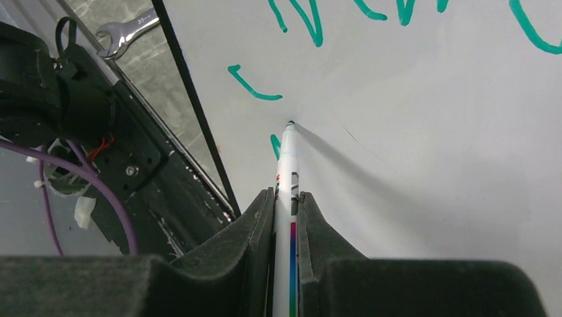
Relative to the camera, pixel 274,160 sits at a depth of 8.3 in.
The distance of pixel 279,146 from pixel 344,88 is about 2.2 in.
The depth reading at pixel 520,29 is 4.9 in.
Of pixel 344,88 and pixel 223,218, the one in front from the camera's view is pixel 344,88.
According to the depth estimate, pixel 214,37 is 6.6 in from the camera.
